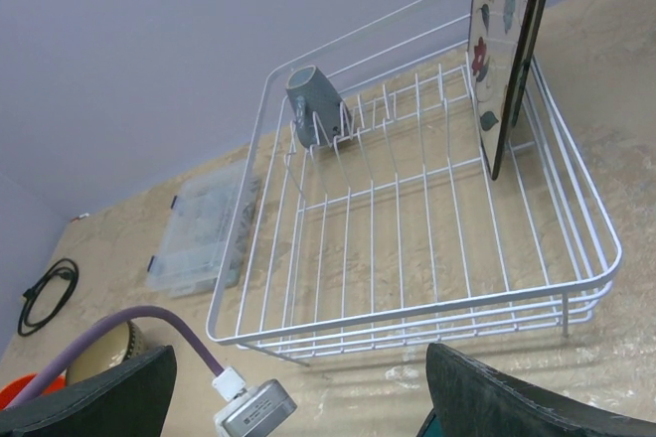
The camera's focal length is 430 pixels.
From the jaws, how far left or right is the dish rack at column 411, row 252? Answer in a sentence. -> The sideways correction needed to align the end effector with the dish rack is 119 mm to the right.
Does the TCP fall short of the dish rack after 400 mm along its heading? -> no
